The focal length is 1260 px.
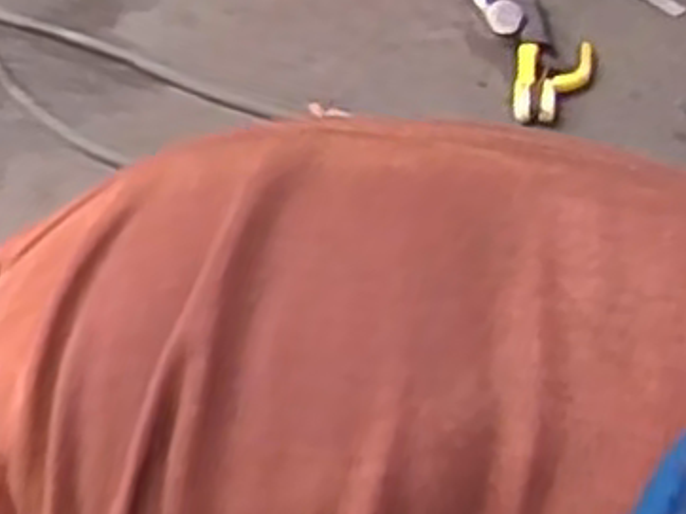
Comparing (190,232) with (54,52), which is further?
(54,52)

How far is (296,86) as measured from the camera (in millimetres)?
1494

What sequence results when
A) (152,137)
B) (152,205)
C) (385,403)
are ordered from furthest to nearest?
(152,137), (152,205), (385,403)

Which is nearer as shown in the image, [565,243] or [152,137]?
[565,243]

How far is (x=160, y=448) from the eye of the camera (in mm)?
201

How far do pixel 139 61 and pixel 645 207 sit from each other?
4.381ft

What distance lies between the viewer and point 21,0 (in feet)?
5.176

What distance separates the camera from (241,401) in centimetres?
20.2

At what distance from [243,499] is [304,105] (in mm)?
1296

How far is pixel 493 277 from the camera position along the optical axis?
0.210m

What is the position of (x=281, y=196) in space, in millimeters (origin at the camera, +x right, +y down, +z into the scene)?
(-11, -11, 220)

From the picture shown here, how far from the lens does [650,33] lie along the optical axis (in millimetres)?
1577

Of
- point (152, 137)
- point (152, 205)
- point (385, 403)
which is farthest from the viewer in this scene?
point (152, 137)

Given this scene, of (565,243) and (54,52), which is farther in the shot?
(54,52)

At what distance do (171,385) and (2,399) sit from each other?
3.3 centimetres

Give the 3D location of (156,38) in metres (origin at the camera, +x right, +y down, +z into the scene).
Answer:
(-0.231, -0.269, 1.539)

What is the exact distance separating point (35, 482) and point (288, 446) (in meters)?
0.045

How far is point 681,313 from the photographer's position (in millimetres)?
208

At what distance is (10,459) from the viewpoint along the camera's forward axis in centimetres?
21.2

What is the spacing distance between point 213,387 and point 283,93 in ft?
4.285

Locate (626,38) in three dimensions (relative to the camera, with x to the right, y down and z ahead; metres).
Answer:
(0.348, -0.268, 1.563)

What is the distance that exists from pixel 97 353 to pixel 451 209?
0.212 ft

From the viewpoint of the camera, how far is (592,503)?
0.200 metres
